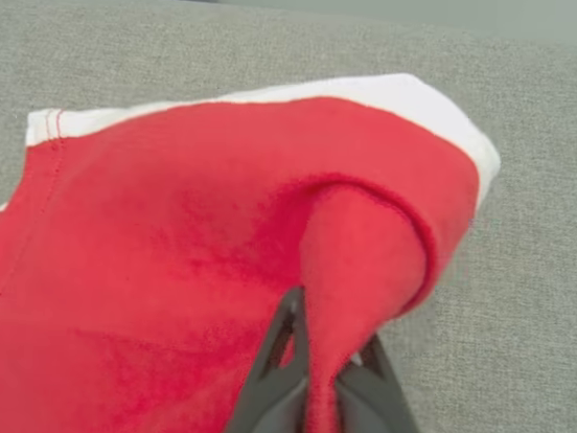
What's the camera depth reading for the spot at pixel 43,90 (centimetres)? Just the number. 25.8
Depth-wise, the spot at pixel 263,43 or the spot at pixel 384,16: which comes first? spot at pixel 263,43
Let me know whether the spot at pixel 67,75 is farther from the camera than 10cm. yes
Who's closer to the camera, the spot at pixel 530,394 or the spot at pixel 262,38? spot at pixel 530,394
